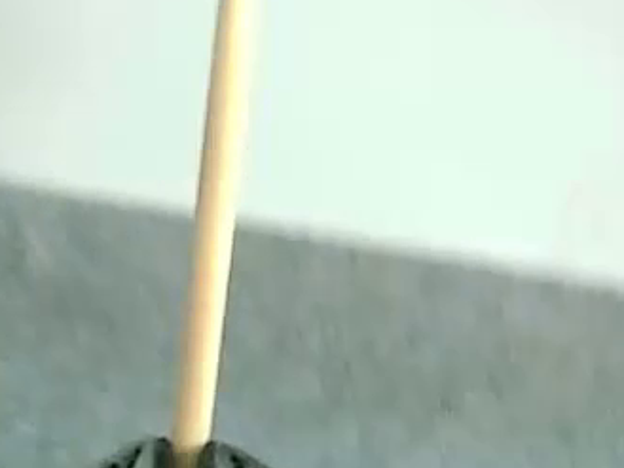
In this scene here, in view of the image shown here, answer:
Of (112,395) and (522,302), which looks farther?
(522,302)

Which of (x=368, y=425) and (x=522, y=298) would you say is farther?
(x=522, y=298)

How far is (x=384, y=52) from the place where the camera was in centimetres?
38.9

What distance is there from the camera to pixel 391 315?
0.464m

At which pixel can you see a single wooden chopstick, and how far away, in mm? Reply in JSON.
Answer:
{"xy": [215, 188], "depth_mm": 128}

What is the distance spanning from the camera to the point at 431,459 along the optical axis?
0.416 m

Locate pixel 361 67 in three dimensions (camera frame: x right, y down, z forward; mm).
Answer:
(22, -75, 396)

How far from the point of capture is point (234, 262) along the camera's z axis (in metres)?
0.462

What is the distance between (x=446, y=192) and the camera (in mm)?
458

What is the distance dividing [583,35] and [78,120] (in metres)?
0.234

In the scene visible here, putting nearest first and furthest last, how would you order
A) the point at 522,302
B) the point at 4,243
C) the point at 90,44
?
the point at 90,44 → the point at 4,243 → the point at 522,302

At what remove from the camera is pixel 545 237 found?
0.484 meters

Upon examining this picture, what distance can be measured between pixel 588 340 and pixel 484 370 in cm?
6.9

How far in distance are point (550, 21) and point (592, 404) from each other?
20.3 cm

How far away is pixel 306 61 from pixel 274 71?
16 millimetres

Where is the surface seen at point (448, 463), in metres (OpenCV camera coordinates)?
(0.067, 0.112, 0.416)

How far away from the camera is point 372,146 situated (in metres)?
0.434

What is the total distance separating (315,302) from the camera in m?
0.458
